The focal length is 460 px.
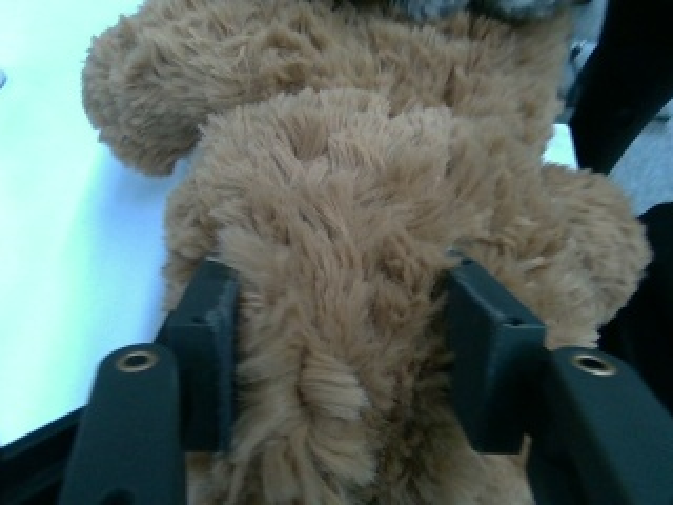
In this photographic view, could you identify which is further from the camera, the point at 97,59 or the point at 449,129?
the point at 97,59

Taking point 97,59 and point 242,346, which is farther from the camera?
point 97,59

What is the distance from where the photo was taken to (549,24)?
0.156m

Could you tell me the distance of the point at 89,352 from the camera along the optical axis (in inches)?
7.07

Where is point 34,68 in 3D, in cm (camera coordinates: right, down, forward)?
(-16.8, -10.3, 23.8)

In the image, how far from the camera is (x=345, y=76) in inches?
4.81

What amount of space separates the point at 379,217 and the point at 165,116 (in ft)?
0.293

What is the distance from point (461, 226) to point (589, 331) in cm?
3.9

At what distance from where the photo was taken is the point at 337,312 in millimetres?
85

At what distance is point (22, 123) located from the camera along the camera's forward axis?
222mm

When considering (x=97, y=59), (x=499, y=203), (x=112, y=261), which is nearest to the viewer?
(x=499, y=203)

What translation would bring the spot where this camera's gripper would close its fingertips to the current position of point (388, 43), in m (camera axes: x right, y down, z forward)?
(0.015, -0.067, 0.018)

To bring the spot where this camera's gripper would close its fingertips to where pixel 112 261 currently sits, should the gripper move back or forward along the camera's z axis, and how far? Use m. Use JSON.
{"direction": "forward", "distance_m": 0.084}

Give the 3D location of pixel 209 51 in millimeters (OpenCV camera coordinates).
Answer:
(-36, -57, 127)

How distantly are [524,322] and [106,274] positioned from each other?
179mm

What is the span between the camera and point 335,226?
0.090 metres

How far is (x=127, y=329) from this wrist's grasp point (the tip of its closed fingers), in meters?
0.116

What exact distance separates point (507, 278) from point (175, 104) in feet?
0.344

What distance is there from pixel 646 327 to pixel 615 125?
21.8 centimetres

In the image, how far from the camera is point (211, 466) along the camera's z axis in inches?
3.07

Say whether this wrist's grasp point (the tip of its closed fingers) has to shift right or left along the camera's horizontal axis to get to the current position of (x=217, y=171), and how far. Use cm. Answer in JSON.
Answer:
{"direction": "left", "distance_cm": 2.5}

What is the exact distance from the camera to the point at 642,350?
29.1cm

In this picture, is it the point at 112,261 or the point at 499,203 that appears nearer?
the point at 499,203

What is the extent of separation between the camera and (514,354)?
0.239 ft

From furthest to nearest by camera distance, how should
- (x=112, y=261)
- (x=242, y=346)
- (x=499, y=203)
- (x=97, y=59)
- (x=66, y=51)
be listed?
1. (x=66, y=51)
2. (x=112, y=261)
3. (x=97, y=59)
4. (x=499, y=203)
5. (x=242, y=346)

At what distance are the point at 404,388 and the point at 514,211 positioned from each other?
50mm

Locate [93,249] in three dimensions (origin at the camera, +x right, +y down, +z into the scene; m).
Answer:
(-0.111, -0.001, 0.199)
